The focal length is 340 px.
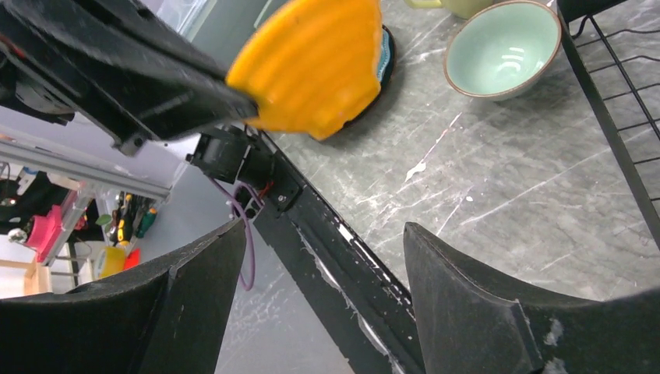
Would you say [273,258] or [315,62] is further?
[273,258]

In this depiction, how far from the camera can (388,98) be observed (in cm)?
52.0

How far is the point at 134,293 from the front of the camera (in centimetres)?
7.1

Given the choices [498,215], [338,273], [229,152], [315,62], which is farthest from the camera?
[229,152]

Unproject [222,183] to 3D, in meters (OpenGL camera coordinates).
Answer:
(-0.227, 0.008, -0.719)

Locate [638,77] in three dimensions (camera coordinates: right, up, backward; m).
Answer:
(0.308, 0.109, -0.328)

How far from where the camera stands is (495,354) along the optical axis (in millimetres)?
63

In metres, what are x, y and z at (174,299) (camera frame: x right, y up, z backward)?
(-0.039, -0.028, -0.086)

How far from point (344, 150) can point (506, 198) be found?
0.833 ft

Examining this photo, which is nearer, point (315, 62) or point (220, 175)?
point (315, 62)

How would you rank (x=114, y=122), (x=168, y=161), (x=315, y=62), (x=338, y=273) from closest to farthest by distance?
(x=315, y=62)
(x=114, y=122)
(x=338, y=273)
(x=168, y=161)

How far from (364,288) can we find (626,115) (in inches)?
13.67

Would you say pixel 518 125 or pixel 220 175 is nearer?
pixel 518 125

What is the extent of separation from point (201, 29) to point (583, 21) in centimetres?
51.7

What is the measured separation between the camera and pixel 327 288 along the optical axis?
0.483 m

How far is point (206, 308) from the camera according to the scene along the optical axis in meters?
0.106

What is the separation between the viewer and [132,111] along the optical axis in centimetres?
20.6

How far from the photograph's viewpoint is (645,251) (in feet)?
0.969

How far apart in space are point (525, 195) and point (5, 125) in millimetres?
862

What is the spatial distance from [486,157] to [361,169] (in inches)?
7.00

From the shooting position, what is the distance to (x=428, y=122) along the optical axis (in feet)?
1.528

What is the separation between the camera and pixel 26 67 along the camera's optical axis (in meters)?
0.177
